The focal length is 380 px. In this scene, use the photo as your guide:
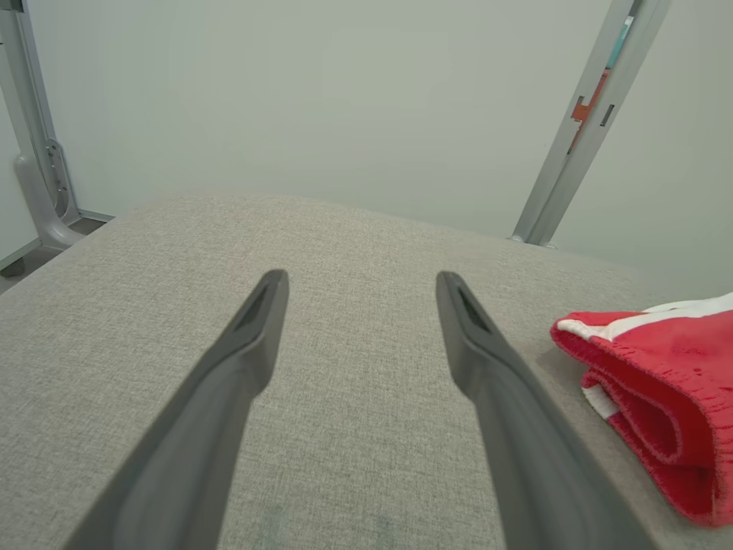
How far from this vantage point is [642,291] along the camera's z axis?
37.3 cm

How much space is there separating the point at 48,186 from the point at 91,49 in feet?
1.082

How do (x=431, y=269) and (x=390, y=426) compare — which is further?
(x=431, y=269)

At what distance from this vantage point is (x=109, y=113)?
28.09 inches

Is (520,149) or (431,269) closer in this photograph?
(431,269)

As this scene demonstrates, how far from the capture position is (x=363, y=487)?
0.589ft

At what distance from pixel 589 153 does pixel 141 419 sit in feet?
2.391

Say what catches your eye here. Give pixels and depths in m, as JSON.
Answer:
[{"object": "garment", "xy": [702, 396], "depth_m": 0.170}]

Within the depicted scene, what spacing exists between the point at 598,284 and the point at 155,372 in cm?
38.3

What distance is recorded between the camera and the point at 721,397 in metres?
0.169

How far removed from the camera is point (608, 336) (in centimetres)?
22.3

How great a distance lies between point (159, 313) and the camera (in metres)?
0.248

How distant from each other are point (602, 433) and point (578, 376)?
42mm

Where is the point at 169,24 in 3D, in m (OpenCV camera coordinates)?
(-0.345, -0.440, 0.608)

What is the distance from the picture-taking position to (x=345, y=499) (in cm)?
17.4

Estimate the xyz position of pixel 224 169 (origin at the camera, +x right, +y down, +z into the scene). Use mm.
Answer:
(-295, -218, 749)

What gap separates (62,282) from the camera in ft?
0.874

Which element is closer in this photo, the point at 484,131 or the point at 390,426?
the point at 390,426
